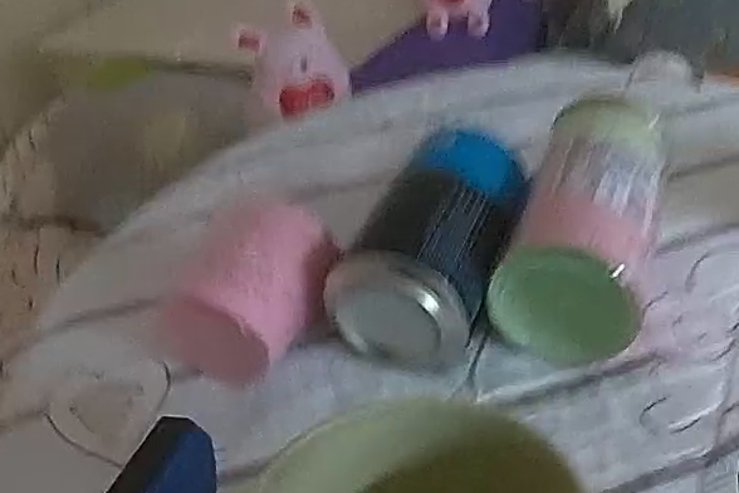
How wide is the pink can seen at (246, 293) where the fingers would close on it? Use metres. Answer in a sentence. A grasp on the pink can seen at (246, 293) requires a jaw opening of about 0.059 m.
how big is the pink can seen at (246, 293) lengthwise
Use metres. Answer in a sentence. Based on the photo, the length of the pink can seen at (246, 293) is estimated at 0.087 m.
How wide is the pink-green can seen at (561, 293) from the gripper's point of view? Use metres. Answer in a sentence. The width of the pink-green can seen at (561, 293) is 0.057 m.
